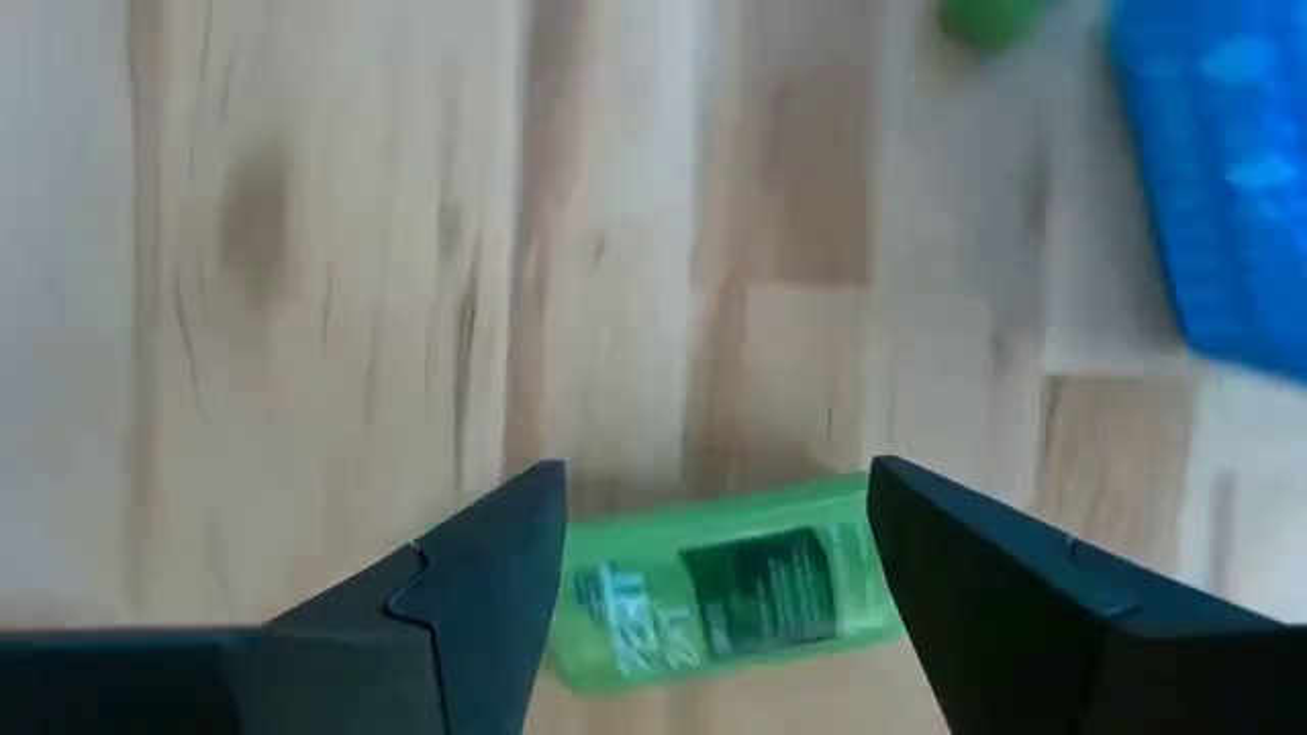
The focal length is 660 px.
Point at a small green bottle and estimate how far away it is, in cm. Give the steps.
Position in the image: (719, 584)
Edges: (701, 503), (730, 670)
Span in pixels = sqrt((730 - 701)^2 + (670 - 503)^2) = 169 px
Physical span: about 3.4 cm
Depth = focal length * physical span / span in pixels = 660 * 3.4 / 169 = 13.3 cm
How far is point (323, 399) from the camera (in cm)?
16.2
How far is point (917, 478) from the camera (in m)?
0.095
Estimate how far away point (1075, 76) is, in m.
0.158
